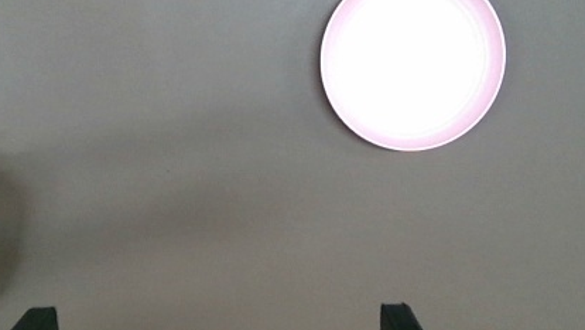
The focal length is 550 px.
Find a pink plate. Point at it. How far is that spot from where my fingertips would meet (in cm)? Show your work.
Where the fingertips would meet: pixel (220, 315), depth ~ 16.4 cm
Pink plate: pixel (414, 38), depth ~ 59.0 cm
Forward = object depth - fingertip depth = 59.0 - 16.4 = 42.6 cm
Right of the fingertips ~ 18.1 cm
Down from the fingertips ~ -14.2 cm
Straight-line distance = sqrt(forward**2 + right**2 + down**2) = sqrt(42.6**2 + 18.1**2 + (-14.2)**2) = 48.4 cm
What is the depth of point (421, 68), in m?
0.593
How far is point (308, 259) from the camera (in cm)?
63.6
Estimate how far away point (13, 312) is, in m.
0.654
